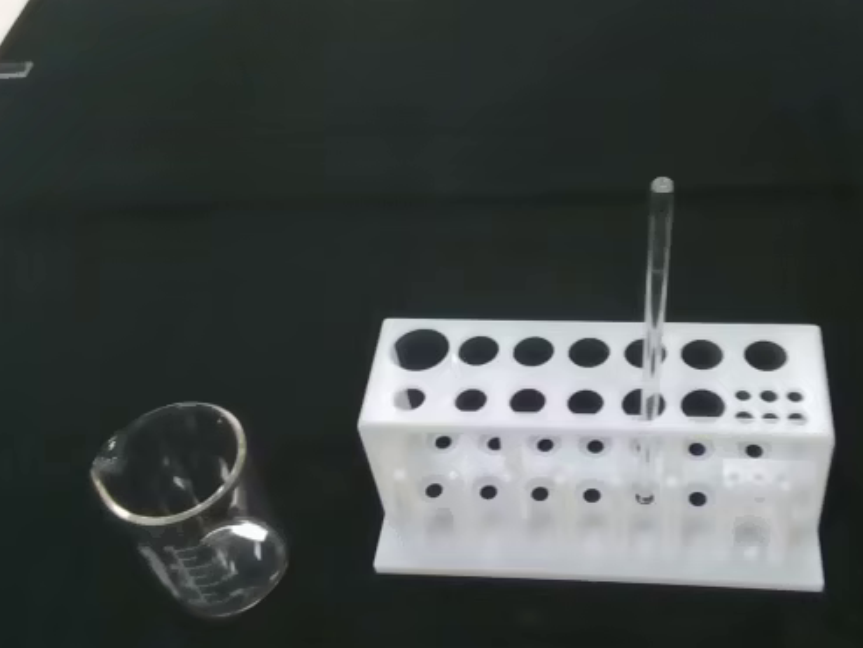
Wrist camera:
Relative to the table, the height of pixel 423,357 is 0.078 meters.
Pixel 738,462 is 0.057 meters above the table.
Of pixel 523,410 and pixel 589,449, pixel 523,410 is higher.
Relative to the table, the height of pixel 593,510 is 0.017 meters.
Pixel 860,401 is 0.000 meters above the table.
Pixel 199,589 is 0.031 meters above the table.
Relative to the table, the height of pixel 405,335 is 0.086 meters.
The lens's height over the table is 0.501 meters.
